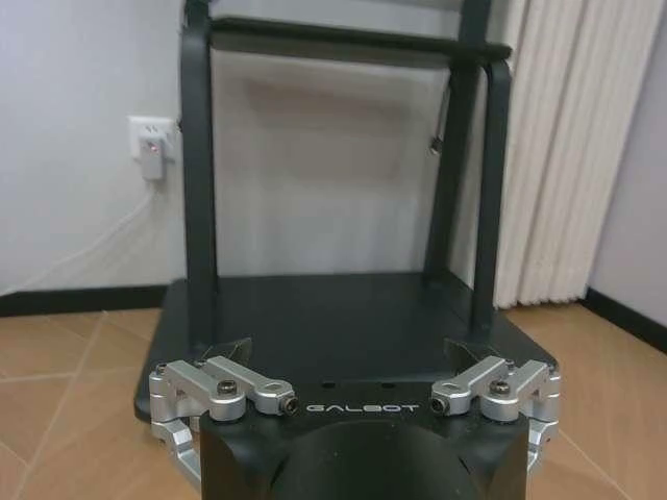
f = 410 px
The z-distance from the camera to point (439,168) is 90.6 centimetres.
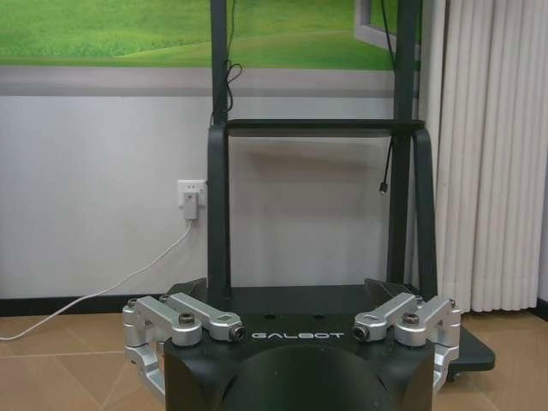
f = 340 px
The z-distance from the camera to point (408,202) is 98.3 centimetres.
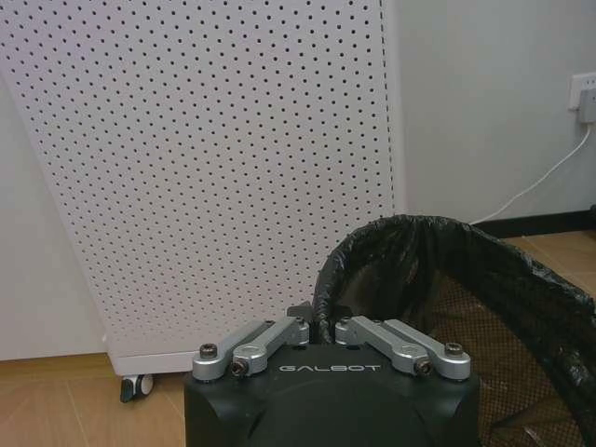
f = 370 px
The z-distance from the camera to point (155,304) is 62.6 centimetres.
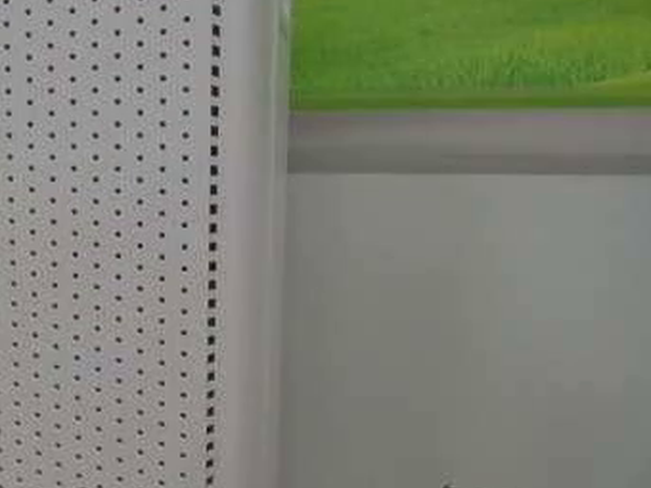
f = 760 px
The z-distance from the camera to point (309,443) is 110.9 centimetres.
